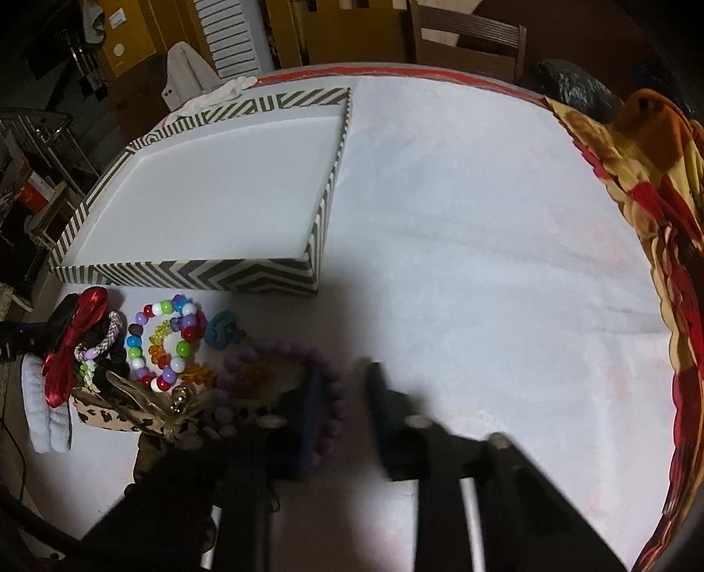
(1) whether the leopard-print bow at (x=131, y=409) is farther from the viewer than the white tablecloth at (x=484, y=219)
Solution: No
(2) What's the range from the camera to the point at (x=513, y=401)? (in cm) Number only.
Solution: 11.3
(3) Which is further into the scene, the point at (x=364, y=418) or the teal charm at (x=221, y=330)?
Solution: teal charm at (x=221, y=330)
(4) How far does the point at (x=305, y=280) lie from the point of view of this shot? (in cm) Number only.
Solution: 13.4
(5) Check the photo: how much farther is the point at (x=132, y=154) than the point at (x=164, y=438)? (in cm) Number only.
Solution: 16.3
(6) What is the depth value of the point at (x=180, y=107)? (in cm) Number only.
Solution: 39.0
